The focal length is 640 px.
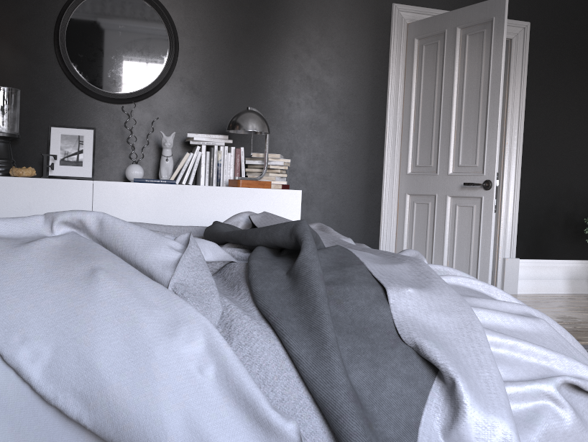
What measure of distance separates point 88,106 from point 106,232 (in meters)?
3.58

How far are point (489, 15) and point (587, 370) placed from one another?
390 cm

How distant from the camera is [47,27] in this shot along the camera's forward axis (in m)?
4.75

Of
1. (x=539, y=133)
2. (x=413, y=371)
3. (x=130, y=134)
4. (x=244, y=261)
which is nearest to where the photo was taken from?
(x=413, y=371)

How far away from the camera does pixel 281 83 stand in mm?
5280

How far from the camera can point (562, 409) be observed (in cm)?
134

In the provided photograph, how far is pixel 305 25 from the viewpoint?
5.31m

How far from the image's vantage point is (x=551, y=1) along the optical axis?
19.6ft

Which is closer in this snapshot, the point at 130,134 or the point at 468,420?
the point at 468,420

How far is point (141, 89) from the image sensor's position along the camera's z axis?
4.93 m

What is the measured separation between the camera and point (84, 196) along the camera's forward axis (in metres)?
4.28

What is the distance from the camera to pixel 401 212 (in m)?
5.60

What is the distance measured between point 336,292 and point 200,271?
32cm

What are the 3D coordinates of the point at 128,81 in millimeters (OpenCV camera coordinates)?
(-1278, -1073, 4908)

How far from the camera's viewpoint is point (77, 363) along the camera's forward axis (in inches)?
48.2

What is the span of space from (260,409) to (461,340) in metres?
0.49

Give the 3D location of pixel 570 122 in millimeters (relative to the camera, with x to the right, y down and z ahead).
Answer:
(2649, -947, 6106)

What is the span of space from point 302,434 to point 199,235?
160cm

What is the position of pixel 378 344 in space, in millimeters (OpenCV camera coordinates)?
(181, 264, 1369)

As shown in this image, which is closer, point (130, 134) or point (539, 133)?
point (130, 134)

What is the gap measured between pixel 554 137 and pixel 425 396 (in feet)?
17.6

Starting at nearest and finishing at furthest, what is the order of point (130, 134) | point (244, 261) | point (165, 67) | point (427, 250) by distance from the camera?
1. point (244, 261)
2. point (130, 134)
3. point (165, 67)
4. point (427, 250)

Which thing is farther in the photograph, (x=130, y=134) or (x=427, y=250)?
(x=427, y=250)
